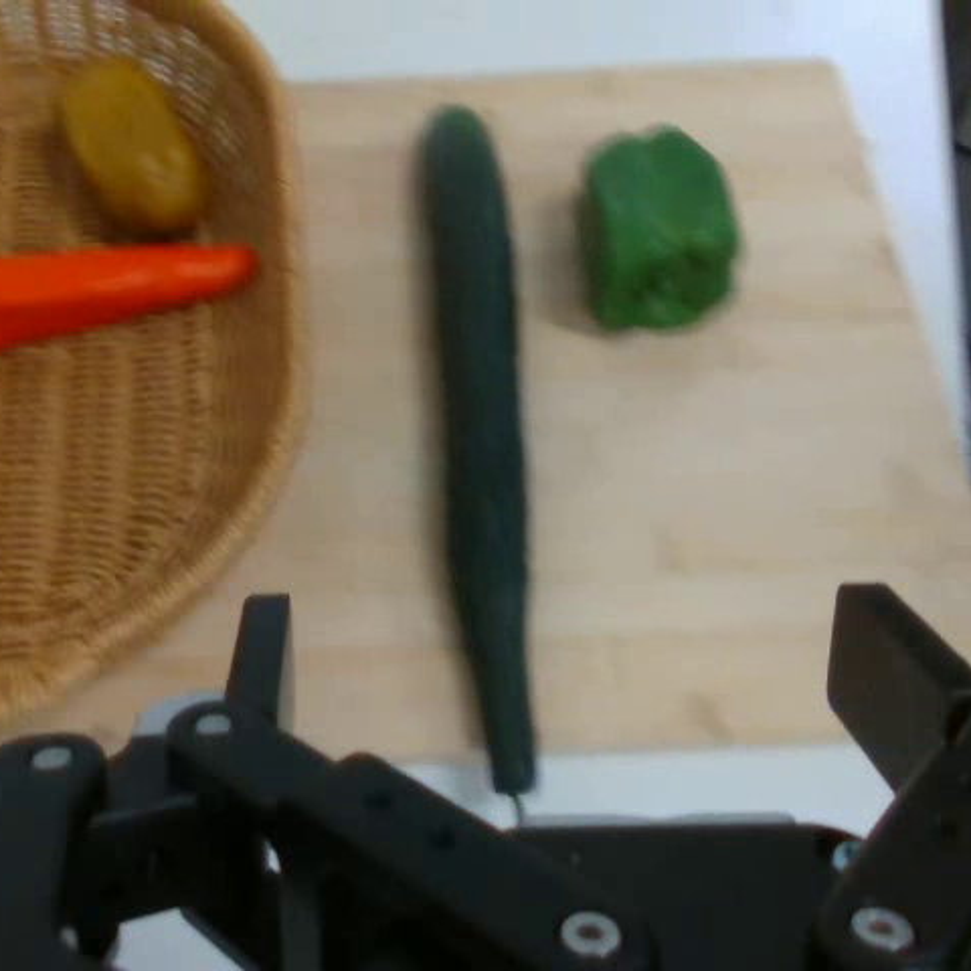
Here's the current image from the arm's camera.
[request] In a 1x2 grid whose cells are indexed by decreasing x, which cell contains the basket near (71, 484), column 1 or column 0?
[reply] Column 1
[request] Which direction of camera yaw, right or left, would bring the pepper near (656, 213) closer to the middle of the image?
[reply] Right
